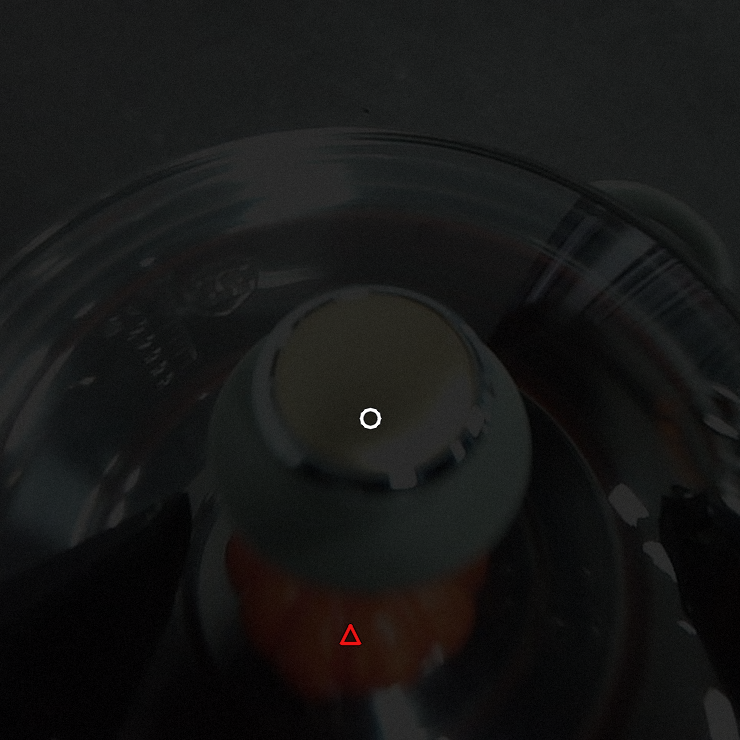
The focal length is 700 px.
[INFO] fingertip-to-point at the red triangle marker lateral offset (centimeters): 2.3 to the left
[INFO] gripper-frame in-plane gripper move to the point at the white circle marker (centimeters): 1.1 to the left; 1.5 up
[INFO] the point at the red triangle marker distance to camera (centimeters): 20.6
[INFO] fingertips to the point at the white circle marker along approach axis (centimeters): 1.0
